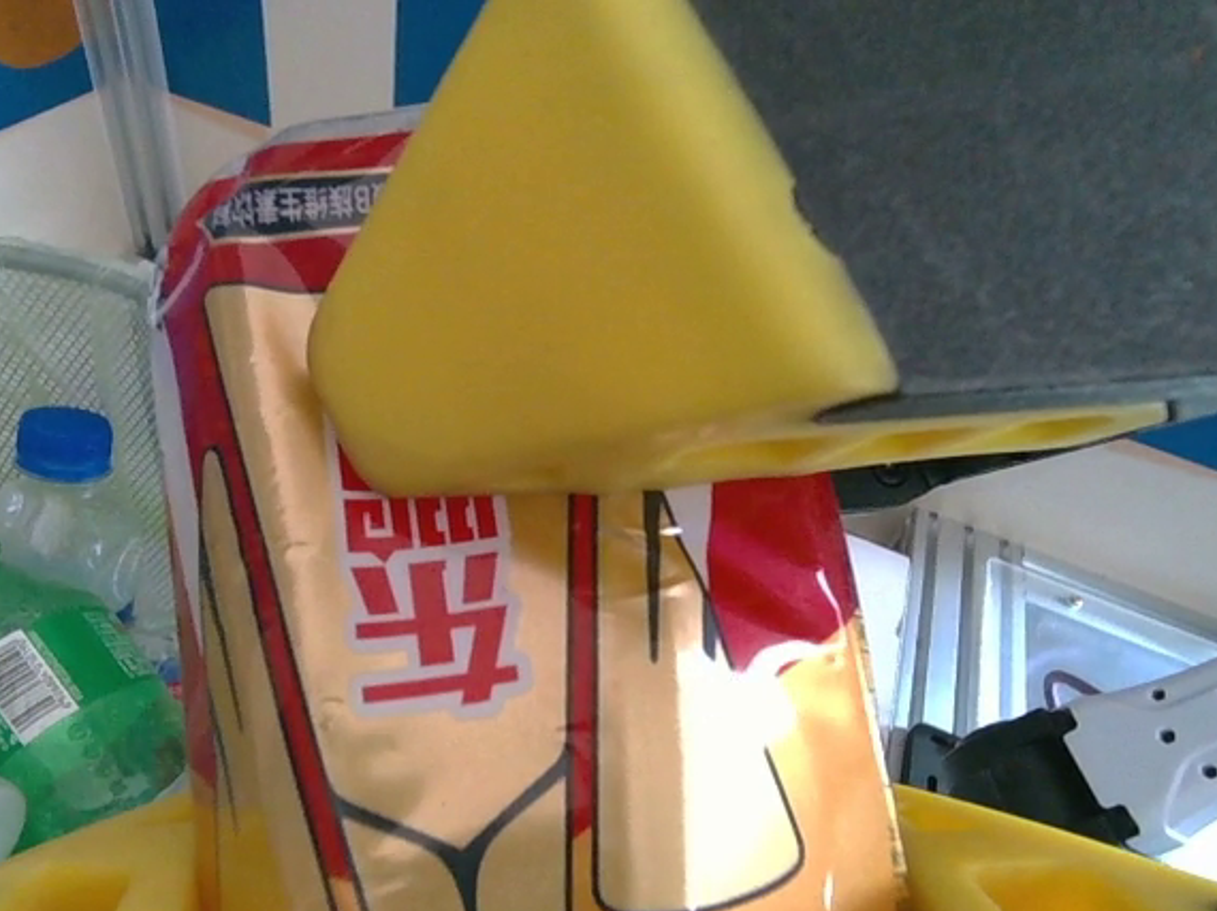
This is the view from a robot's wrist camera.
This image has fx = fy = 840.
How far from the green bottle seen at (28, 683) is the blue cap seen at (60, 442)? (in m)
Answer: About 0.092 metres.
The blue cap seen at (60, 442): how wide? (in m)
Answer: About 0.031 metres.
What's the range from the camera to the green bottle seen at (28, 683)? (in m)
Answer: About 0.246 metres.
